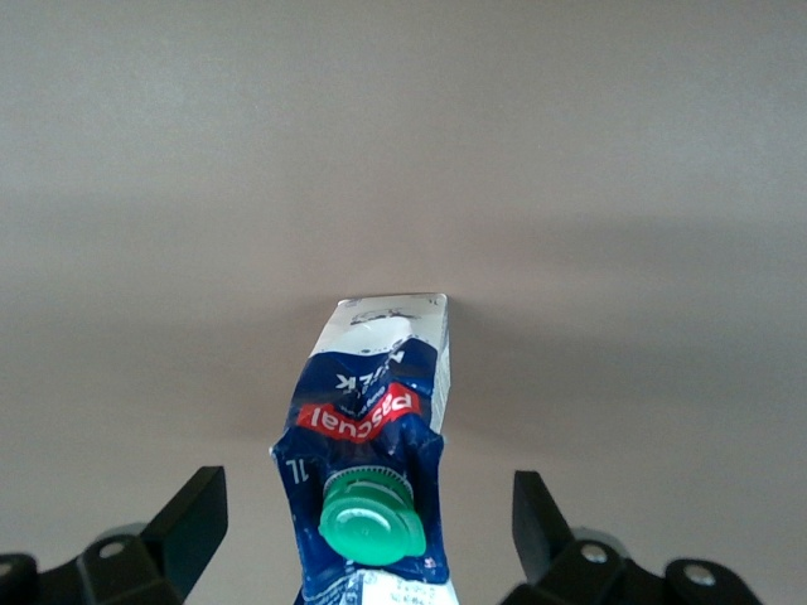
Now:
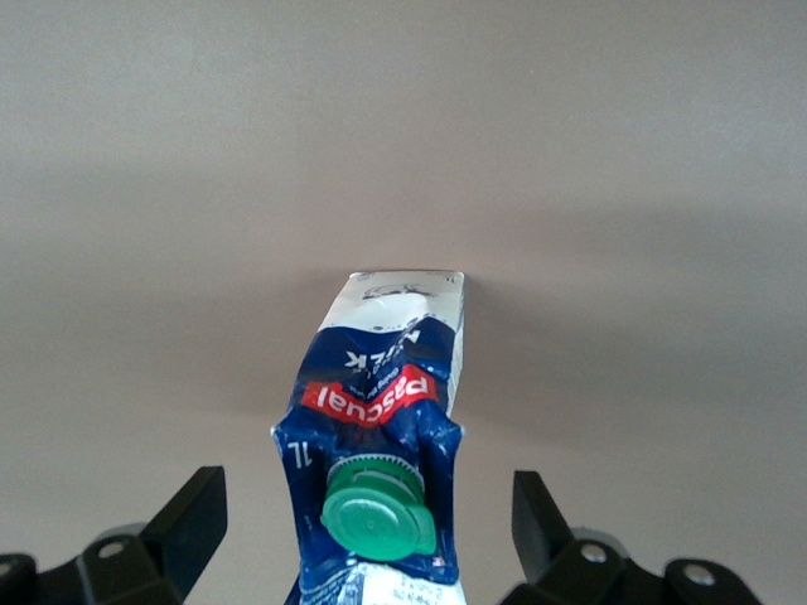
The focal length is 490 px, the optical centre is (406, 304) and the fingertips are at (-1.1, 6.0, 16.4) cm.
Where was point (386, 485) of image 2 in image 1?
[377, 494]
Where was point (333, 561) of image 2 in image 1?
[333, 569]
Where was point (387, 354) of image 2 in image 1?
[375, 375]
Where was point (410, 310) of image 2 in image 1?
[395, 333]
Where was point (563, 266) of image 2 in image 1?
[545, 283]
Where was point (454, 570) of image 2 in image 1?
[444, 570]
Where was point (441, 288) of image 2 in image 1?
[425, 310]
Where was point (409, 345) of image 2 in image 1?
[394, 365]
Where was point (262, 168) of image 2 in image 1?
[252, 202]
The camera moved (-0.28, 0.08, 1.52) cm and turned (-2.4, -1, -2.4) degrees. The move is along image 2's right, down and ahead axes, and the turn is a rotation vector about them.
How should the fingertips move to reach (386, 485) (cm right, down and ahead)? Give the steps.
In image 1: (377, 494)
Lens distortion: small
Without the rotation = (377, 494) rotated by (2.4, 1, 2.4) degrees = (379, 469)
Parallax in y = 469 - 485 = -16 px
Pixels from centre = 469 - 304 = 165 px
Depth = (focal length * move down - pixels from centre * move ahead) / parallax = (490 * 0.08 - 165 * 1.52) / (-16) = (39.2 - 250.8) / (-16) = -211.6 / (-16) = 13.2 cm
Right of the camera = (x - centre x) * depth / focal length = (386 - 406) * 13.2 / 490 = -0.5 cm
Down from the camera = (y - centre y) * depth / focal length = (485 - 304) * 13.2 / 490 = 4.9 cm
From the fingertips = (right, down, depth) - fingertips = (-0.5, 4.9, 13.2) - (-1.1, 6.0, 16.4) = (0.6, -1.1, -3.2) cm
Is that point where the fingertips would close? maybe
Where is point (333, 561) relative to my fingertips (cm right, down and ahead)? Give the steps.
In image 1: (333, 569)
Lens distortion: small
Without the rotation = (333, 569) rotated by (2.4, 1, 2.4) degrees = (333, 539)
Parallax in y = 539 - 561 = -22 px
Pixels from centre = 539 - 304 = 235 px
Depth = (focal length * move down - pixels from centre * move ahead) / parallax = (490 * 0.08 - 235 * 1.52) / (-22) = (39.2 - 357.2) / (-22) = -318 / (-22) = 14.5 cm
Right of the camera = (x - centre x) * depth / focal length = (333 - 406) * 14.5 / 490 = -2.2 cm
Down from the camera = (y - centre y) * depth / focal length = (561 - 304) * 14.5 / 490 = 7.6 cm
From the fingertips = (right, down, depth) - fingertips = (-2.2, 7.6, 14.5) - (-1.1, 6.0, 16.4) = (-1.1, 1.6, -1.9) cm
Is that point where the fingertips would close? maybe
